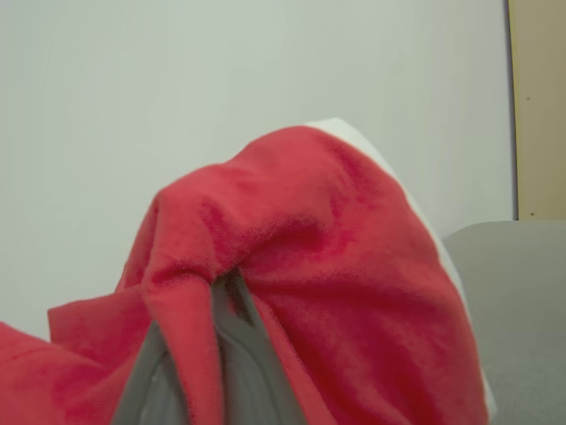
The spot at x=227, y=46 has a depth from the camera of 633 mm.
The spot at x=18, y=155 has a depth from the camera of 416 mm.
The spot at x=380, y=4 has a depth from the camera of 920 mm.
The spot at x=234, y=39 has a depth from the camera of 642 mm.
